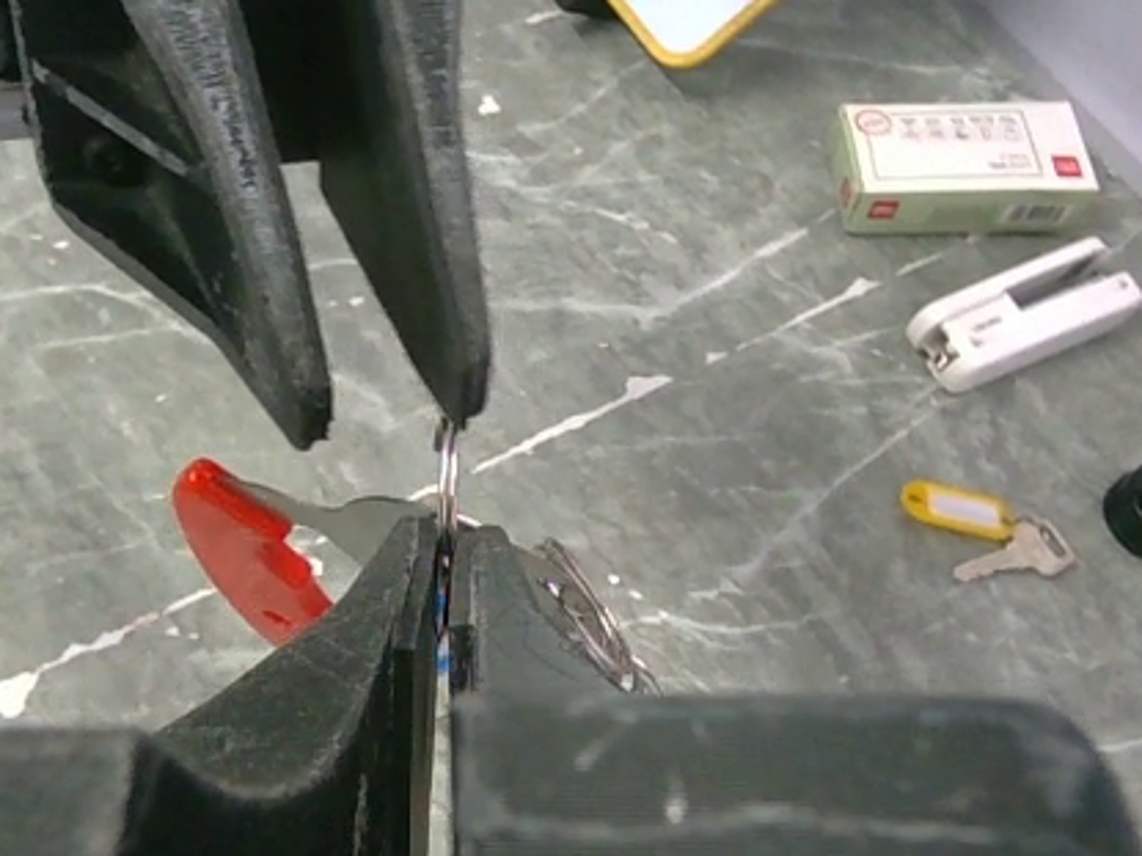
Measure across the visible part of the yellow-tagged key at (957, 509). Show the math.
Actual size ≈ 5.0 cm
Opposite edges: (900, 495), (1017, 525)
Size in the image = √((1017 - 900)² + (525 - 495)²) = 121 px
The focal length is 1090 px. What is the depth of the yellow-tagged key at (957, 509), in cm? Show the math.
Distance = focal length × actual size / size in the image = 1090 × 5.0 / 121 = 45.0 cm
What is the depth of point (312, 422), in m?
0.150
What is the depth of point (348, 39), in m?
0.170
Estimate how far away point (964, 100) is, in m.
0.572
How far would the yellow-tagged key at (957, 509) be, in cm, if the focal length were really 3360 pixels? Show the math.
Distance = focal length × actual size / size in the image = 3360 × 5.0 / 121 = 138.8 cm
